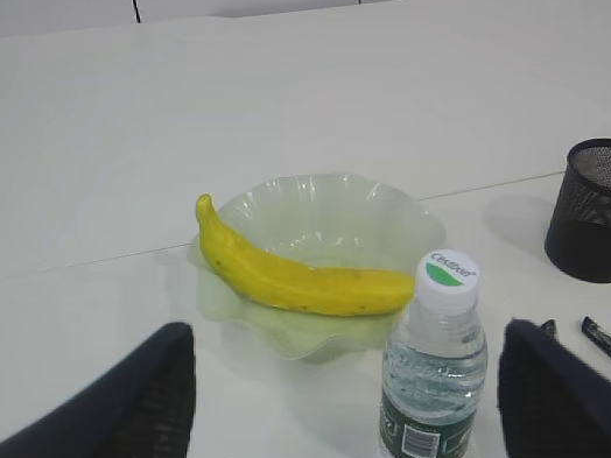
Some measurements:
What lateral offset do the fingertips have to make up to be aligned with the green plate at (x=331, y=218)? (in m)

0.010 to the left

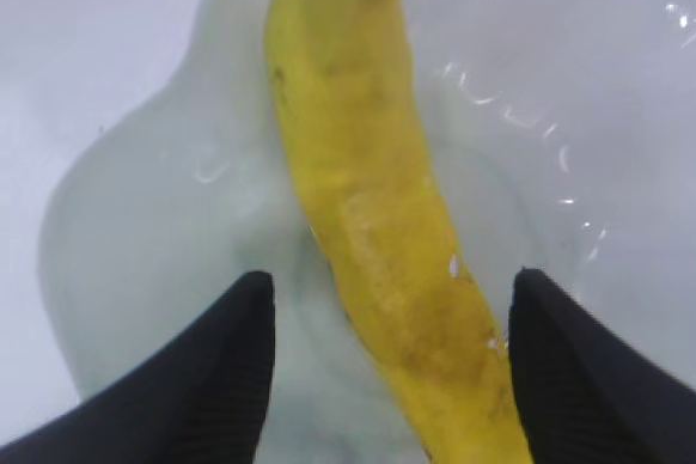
What lateral offset do the fingertips have to make up to be aligned with the banana? (in m)

0.016 to the left

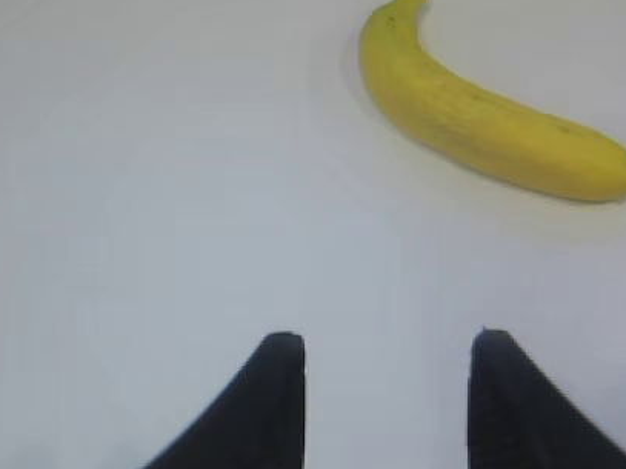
What lateral offset do the fingertips have to make up to be aligned with the banana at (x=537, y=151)? (in m)

0.079 to the right

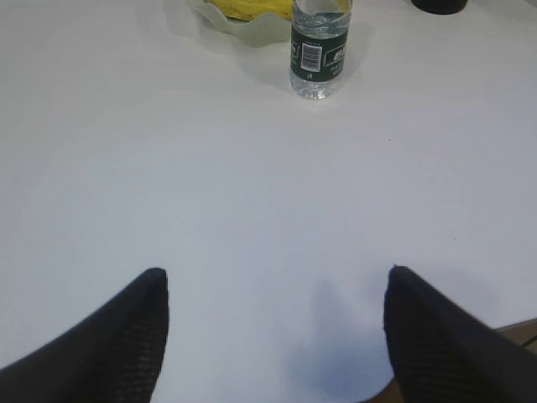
What lateral offset do the fingertips have to make up to be aligned with the bottle at (x=321, y=21)? (in m)

0.046 to the right

